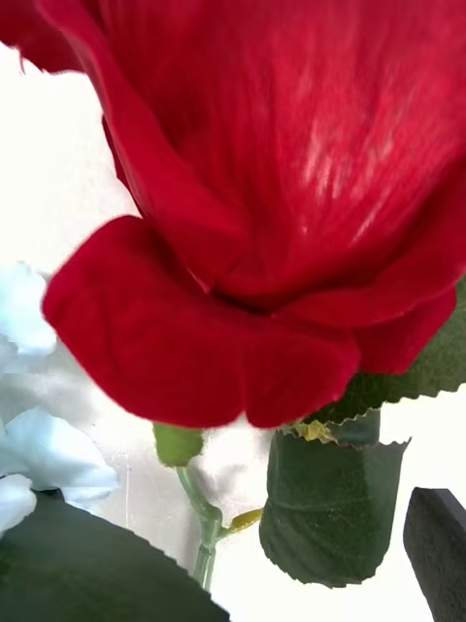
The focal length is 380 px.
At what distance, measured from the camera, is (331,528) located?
2.98 inches

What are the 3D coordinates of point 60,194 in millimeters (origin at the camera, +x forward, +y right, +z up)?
(98, -43, 30)

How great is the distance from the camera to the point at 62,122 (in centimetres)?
9.4

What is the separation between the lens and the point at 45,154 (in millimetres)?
96

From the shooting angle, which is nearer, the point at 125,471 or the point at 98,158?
the point at 98,158

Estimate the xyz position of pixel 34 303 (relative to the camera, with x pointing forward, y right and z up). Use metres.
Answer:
(0.104, -0.053, 0.002)

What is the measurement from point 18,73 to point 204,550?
0.145 metres

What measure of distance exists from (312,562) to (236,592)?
6.6cm

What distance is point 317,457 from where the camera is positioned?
0.247 ft

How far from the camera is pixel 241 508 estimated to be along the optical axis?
120 millimetres

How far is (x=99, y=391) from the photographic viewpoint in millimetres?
111

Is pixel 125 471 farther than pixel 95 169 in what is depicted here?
Yes

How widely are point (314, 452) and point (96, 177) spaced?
3.27 inches

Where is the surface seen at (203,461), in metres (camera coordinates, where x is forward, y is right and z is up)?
(0.116, -0.008, -0.045)

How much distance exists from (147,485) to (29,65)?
0.390 feet

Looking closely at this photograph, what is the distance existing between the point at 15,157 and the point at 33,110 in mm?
13

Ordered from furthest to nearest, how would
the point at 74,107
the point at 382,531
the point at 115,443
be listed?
the point at 115,443 > the point at 74,107 > the point at 382,531

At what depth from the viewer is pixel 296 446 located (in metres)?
0.079

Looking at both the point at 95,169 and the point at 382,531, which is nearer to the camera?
the point at 382,531

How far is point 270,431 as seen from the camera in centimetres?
11.4

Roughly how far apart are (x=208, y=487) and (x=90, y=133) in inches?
4.16

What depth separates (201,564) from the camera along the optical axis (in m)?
0.124

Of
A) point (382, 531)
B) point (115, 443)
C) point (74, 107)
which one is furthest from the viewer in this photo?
point (115, 443)
